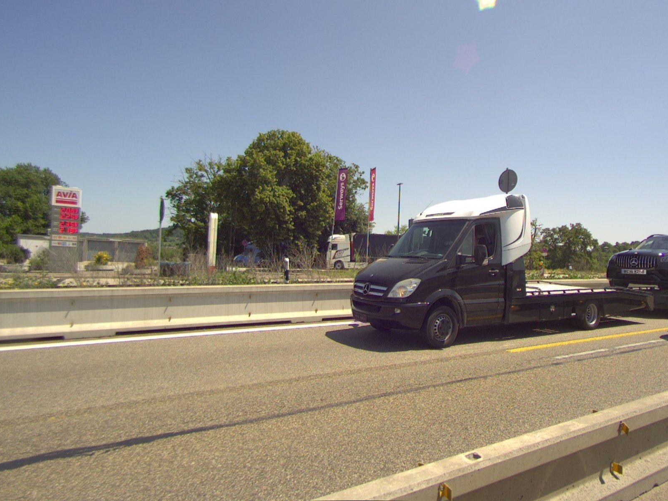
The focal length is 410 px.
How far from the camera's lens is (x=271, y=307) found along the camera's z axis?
8.81 metres

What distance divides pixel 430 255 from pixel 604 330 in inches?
164

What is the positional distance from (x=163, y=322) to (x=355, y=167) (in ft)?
148

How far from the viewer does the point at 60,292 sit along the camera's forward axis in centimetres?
710

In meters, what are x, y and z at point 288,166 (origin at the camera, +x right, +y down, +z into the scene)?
(-3.40, -6.10, 31.33)

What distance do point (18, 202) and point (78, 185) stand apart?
94.6 feet

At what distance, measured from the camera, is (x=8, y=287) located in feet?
22.2

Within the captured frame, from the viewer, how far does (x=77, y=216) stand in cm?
2622

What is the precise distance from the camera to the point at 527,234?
25.2 ft

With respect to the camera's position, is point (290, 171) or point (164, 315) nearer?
point (164, 315)

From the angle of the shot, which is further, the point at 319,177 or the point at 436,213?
the point at 319,177

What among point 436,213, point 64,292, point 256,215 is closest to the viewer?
point 64,292

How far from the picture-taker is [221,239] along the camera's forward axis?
49.9 m

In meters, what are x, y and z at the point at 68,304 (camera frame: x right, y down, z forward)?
(-4.45, 0.88, 7.22)

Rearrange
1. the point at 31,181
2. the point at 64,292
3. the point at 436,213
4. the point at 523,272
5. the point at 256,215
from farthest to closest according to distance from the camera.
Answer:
the point at 31,181 → the point at 256,215 → the point at 436,213 → the point at 523,272 → the point at 64,292

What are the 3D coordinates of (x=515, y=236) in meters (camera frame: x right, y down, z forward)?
(3.44, -0.27, 7.59)

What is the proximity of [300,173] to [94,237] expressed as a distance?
29353 millimetres

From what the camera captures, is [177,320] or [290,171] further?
[290,171]

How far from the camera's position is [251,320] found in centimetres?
872

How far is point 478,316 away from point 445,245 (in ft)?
6.99

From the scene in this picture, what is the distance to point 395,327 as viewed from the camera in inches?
323

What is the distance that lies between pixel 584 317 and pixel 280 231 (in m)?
24.0

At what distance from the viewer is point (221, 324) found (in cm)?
826
